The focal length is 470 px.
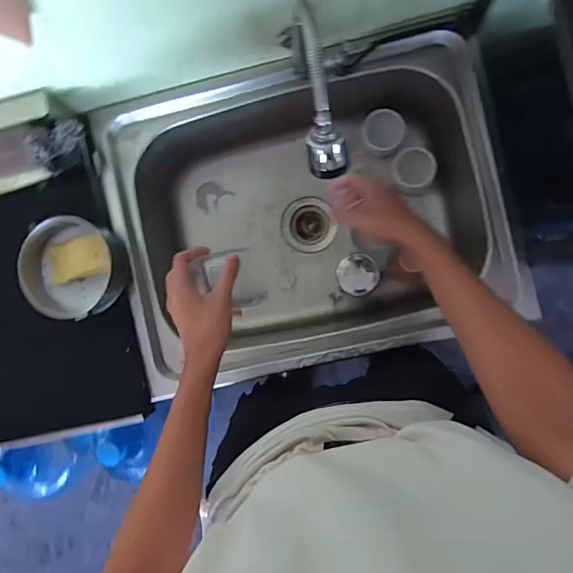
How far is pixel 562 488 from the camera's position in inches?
11.68

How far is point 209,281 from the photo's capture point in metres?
0.602

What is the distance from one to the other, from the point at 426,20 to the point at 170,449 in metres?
0.705

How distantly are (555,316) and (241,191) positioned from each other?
1.091 metres

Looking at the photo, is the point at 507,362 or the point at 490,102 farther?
the point at 490,102

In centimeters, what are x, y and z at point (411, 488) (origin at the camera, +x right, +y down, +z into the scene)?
(8.8, 14.1, 32.9)

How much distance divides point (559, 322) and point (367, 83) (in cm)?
101.7

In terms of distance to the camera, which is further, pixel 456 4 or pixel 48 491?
pixel 48 491

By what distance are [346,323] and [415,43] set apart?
1.616 feet

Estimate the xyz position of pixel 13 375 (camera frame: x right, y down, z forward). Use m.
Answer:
(-0.451, 0.146, 0.777)

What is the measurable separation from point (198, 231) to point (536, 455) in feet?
2.452

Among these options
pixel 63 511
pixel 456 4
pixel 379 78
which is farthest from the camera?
pixel 63 511

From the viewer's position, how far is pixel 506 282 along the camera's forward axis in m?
0.731

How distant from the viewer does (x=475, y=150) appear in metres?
0.736

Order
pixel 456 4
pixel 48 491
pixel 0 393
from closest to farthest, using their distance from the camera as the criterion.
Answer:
pixel 456 4 < pixel 0 393 < pixel 48 491

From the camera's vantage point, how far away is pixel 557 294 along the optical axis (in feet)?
4.761

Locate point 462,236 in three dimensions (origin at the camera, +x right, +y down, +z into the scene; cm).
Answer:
(30.8, -8.7, 82.2)

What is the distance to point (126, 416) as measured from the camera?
76.9 centimetres

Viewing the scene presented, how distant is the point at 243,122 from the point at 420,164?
0.343 metres

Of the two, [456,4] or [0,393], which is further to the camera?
[0,393]

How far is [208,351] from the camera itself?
543 millimetres

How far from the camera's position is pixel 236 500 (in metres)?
0.461

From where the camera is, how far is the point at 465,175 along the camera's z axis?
2.529 ft
